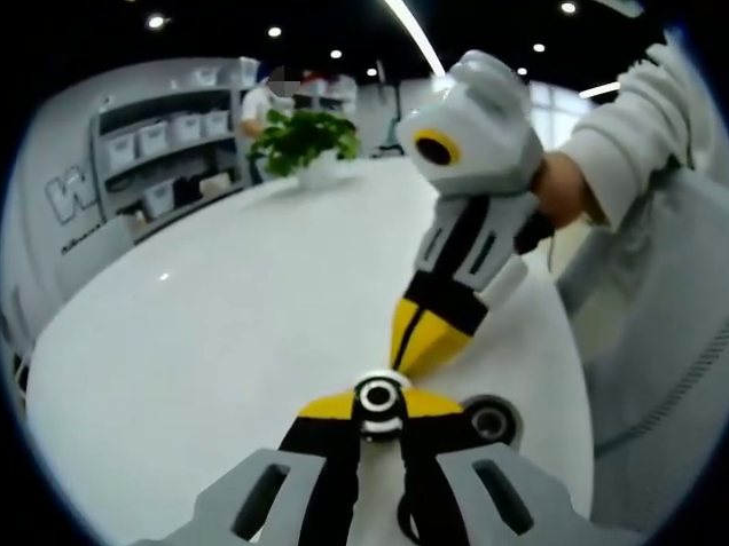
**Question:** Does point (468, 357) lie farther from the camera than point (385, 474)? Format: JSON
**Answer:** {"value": true}

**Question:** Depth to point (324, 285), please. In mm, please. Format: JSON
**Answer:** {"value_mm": 259}

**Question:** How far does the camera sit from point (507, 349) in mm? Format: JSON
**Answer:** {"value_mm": 156}

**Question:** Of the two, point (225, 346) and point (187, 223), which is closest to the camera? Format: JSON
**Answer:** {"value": "point (225, 346)"}

